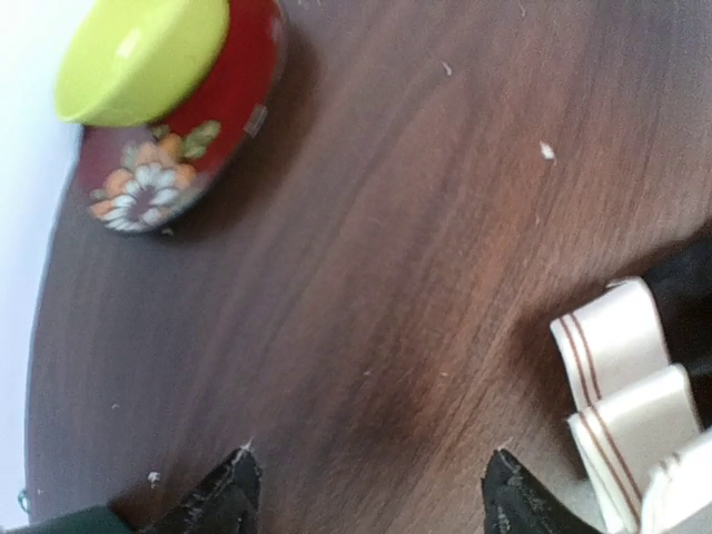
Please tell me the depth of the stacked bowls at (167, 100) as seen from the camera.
15.0 cm
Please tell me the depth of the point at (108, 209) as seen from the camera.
17.1 cm
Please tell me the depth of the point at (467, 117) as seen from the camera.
13.3 cm
